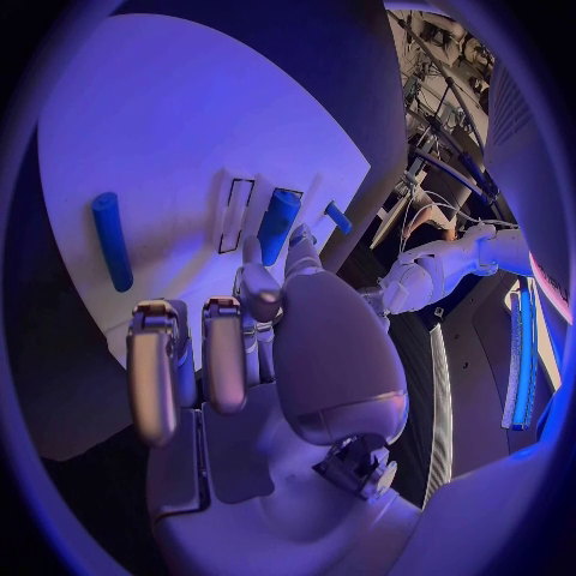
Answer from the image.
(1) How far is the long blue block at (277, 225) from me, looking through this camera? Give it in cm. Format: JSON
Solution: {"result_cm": 13.4}
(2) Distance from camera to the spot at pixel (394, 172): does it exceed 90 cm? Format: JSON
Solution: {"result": false}
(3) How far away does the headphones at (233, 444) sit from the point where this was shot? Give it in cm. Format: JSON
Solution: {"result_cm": null}
